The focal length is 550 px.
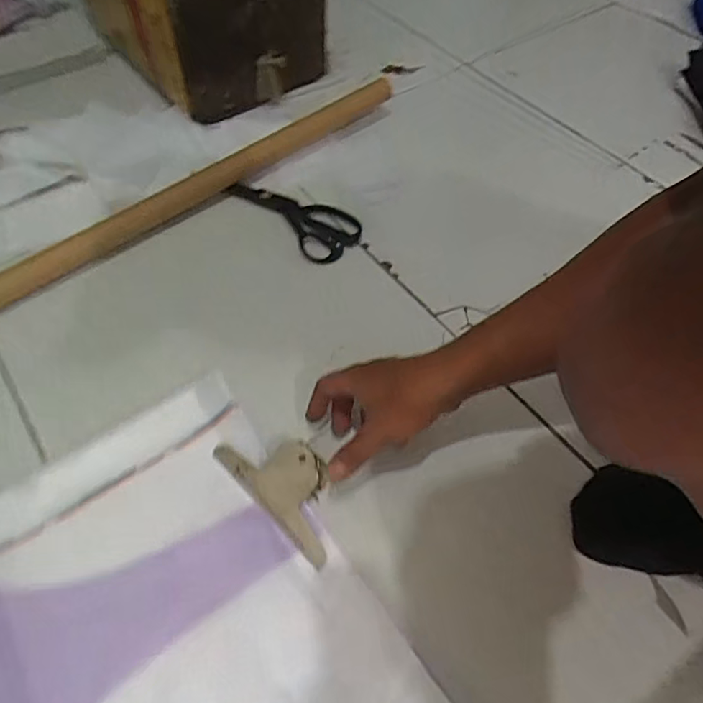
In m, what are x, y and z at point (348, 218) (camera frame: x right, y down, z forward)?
(-0.004, -0.162, 0.669)

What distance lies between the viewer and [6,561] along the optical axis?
0.440 metres

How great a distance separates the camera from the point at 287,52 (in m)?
0.852

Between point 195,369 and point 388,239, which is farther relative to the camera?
point 388,239

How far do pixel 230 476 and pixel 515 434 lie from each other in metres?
0.270

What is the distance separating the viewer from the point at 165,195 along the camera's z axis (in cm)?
65.1

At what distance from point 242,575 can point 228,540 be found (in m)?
0.031

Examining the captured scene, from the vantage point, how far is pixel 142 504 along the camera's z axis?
474 mm

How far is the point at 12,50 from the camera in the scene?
2.929 ft

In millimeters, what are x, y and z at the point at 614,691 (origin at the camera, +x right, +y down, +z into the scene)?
(199, 257, 421)

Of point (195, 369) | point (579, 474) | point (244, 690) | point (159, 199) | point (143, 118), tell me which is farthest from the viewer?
point (143, 118)

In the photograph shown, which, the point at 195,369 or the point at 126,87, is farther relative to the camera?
the point at 126,87

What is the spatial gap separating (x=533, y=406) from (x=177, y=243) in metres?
0.438

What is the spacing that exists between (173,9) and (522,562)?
2.180ft

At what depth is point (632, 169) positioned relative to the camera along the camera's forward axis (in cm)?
77.5

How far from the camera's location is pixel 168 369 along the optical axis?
0.561m

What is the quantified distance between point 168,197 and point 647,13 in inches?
42.06

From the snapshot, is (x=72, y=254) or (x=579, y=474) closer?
(x=579, y=474)

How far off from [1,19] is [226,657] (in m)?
1.176

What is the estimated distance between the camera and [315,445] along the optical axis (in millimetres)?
522

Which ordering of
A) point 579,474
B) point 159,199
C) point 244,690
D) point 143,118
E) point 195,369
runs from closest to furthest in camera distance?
1. point 244,690
2. point 579,474
3. point 195,369
4. point 159,199
5. point 143,118

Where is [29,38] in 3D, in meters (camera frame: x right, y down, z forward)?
(-0.523, -0.509, 0.883)

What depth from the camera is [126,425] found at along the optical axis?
512 millimetres
